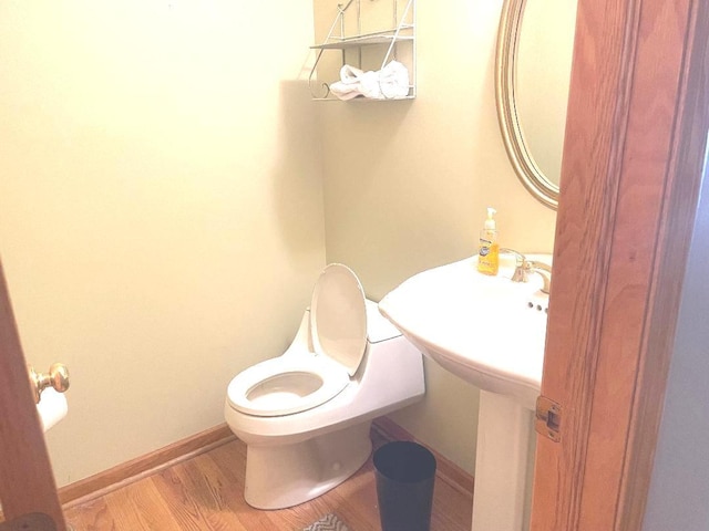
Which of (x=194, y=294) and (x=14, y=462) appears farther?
(x=194, y=294)

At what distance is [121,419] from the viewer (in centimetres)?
196

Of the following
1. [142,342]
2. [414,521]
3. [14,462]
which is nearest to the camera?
[14,462]

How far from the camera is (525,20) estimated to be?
1412mm

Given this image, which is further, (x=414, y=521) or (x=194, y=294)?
(x=194, y=294)

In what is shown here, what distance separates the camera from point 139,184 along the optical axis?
5.96 ft

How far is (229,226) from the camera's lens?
2033mm

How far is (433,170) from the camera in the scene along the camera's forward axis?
1.75 metres

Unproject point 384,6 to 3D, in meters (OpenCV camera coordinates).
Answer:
(0.10, -0.83, 1.76)

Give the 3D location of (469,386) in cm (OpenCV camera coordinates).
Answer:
(37, 39, 178)

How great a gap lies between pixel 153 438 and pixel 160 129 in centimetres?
112

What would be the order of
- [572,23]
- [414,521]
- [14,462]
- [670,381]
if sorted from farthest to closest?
[414,521], [572,23], [670,381], [14,462]

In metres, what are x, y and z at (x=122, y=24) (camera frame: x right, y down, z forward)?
(-0.71, -0.73, 1.68)

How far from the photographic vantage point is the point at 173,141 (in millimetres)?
1852

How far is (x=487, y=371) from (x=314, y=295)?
1.12 m

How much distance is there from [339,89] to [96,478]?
5.16 ft

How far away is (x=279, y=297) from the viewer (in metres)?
2.24

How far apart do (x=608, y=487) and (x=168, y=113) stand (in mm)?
1672

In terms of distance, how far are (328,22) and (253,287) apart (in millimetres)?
1021

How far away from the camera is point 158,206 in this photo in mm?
1872

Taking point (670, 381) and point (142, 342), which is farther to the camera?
point (142, 342)

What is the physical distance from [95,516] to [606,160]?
77.8 inches

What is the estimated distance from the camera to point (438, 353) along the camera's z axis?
3.82 ft
